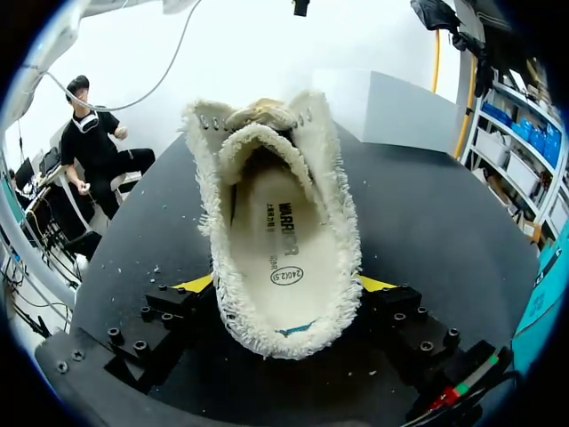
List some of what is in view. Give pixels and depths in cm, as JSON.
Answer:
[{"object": "pale insole", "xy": [277, 236], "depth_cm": 11.2}]

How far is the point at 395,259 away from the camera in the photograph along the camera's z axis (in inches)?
5.05

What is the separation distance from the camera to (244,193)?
0.13 m

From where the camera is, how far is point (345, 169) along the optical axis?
233 mm

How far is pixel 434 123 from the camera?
29.1 centimetres

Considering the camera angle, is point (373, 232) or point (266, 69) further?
point (266, 69)

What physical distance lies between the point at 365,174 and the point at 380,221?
0.283 ft

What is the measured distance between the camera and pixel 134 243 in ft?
0.44

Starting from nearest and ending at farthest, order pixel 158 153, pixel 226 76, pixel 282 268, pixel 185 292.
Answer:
pixel 185 292, pixel 282 268, pixel 226 76, pixel 158 153

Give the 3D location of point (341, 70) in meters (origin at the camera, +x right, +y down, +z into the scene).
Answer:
(0.125, -0.313, 0.320)

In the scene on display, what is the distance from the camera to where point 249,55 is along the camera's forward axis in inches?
40.17

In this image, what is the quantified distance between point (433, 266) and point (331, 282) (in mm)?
113

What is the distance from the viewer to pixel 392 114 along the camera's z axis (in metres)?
0.28

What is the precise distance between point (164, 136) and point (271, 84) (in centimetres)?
102.2

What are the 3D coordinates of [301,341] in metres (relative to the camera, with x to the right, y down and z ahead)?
(0.007, 0.056, 0.066)

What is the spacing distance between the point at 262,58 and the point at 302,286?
60.12 inches

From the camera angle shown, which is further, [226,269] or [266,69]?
[266,69]

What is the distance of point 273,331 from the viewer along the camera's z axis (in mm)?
70
